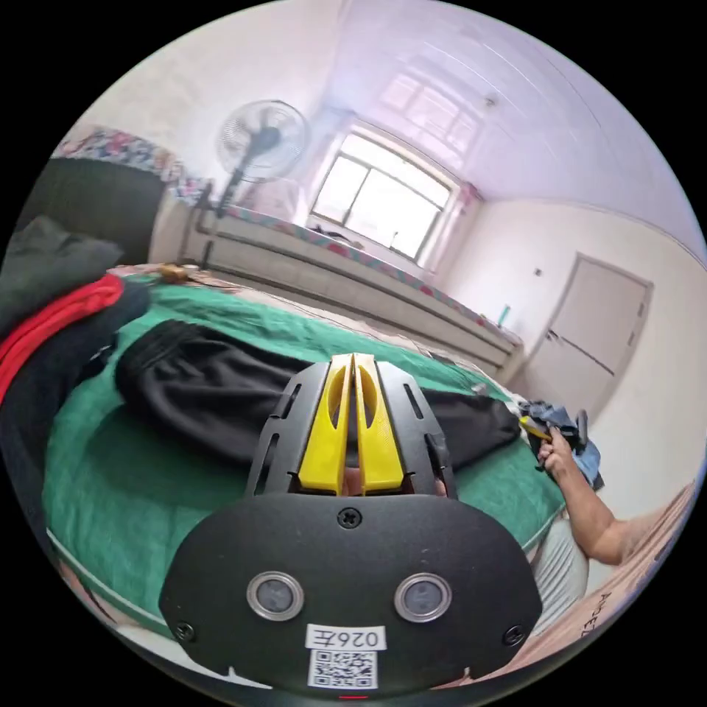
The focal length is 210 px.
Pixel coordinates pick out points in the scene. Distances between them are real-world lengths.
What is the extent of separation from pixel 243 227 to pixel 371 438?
167.2 cm

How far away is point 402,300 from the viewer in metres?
1.71

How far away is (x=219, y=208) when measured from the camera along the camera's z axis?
810mm

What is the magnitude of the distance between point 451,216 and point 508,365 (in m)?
3.00

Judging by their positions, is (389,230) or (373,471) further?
(389,230)

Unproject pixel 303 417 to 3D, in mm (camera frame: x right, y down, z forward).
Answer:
(-22, 24, 82)

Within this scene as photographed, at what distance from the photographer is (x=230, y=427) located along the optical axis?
0.748ft

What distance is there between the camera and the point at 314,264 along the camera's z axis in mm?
1425

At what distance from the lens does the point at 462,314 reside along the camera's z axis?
6.234ft

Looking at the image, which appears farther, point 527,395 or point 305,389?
point 527,395

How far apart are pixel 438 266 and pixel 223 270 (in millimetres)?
3764

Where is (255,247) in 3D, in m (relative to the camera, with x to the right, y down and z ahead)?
(-0.733, -0.817, 1.264)

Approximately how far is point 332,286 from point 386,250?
2559 millimetres

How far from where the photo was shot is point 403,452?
0.230 feet

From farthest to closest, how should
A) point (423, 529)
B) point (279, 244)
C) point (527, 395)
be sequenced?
point (527, 395)
point (279, 244)
point (423, 529)

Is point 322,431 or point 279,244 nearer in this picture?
point 322,431

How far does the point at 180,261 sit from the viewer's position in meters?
1.15

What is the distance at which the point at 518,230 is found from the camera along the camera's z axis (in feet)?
7.82

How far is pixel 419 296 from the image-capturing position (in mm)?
1716

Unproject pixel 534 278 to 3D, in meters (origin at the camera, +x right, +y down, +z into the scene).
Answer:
(2.538, -1.171, 2.162)

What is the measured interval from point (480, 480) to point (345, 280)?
1511 mm

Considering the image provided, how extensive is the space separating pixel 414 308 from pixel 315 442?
1.85m

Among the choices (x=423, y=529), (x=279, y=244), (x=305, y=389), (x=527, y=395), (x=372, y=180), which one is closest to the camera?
(x=423, y=529)
